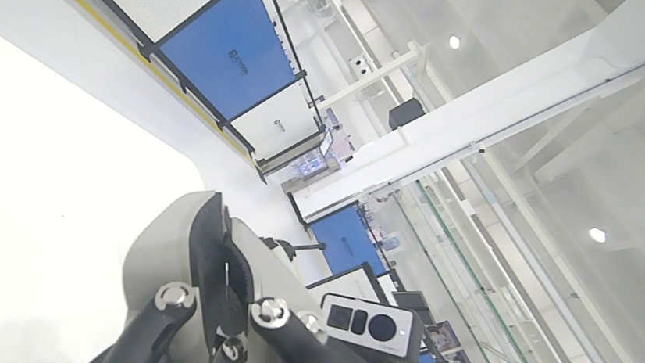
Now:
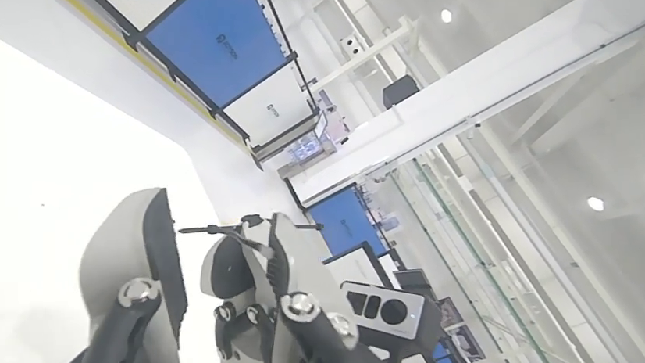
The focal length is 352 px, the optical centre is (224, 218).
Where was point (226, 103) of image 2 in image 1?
[234, 116]
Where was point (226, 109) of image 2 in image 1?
[233, 121]
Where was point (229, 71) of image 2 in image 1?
[238, 85]
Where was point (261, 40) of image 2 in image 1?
[272, 56]
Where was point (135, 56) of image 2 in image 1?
[148, 67]
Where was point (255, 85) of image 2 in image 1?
[263, 100]
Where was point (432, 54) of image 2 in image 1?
[439, 79]
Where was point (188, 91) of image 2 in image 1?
[198, 102]
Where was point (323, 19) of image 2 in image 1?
[333, 38]
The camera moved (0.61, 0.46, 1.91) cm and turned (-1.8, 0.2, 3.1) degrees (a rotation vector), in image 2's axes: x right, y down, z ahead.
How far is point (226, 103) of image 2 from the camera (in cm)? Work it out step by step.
In image 1: (234, 116)
Lens distortion: small
With the camera's turn undone = (234, 116) rotated by (1.8, -0.2, -3.1) degrees = (227, 104)
Shift in x = 227 − 226 = 1 px, too small to triangulate
Depth ≈ 317.8 cm
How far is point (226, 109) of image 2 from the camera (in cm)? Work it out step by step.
In image 1: (233, 121)
Lens distortion: small
With the camera's turn undone = (233, 121) rotated by (1.8, -0.2, -3.1) degrees = (226, 109)
Shift in x = 226 − 226 = 0 px, too small to triangulate
Depth ≈ 324.1 cm
